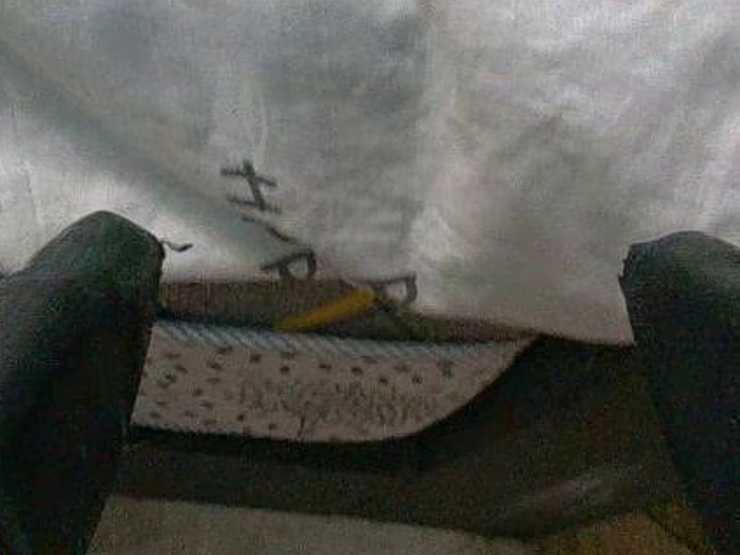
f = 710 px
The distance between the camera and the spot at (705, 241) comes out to 9 cm.
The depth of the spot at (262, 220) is 21 cm.
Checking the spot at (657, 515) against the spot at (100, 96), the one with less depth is the spot at (100, 96).
